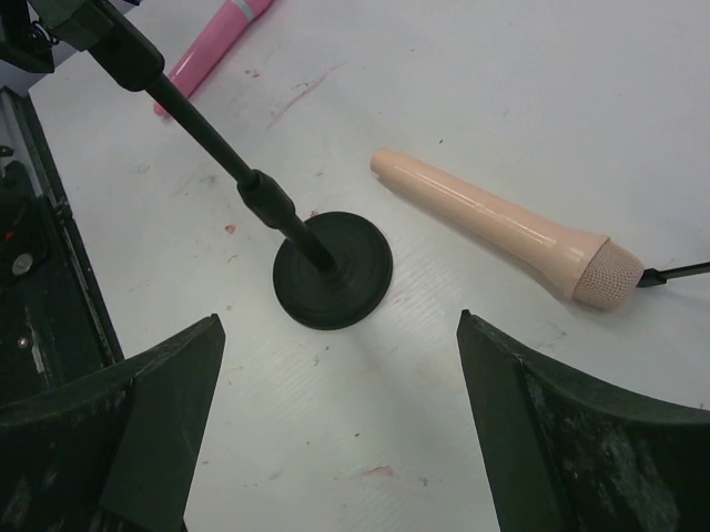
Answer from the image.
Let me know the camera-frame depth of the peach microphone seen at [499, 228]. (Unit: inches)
13.1 inches.
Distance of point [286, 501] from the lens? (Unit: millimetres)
332 millimetres.
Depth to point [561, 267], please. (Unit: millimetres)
298 millimetres.
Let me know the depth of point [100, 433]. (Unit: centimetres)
7.8 centimetres.
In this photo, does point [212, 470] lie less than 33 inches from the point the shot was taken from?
Yes.
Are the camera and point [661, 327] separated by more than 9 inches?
Yes.
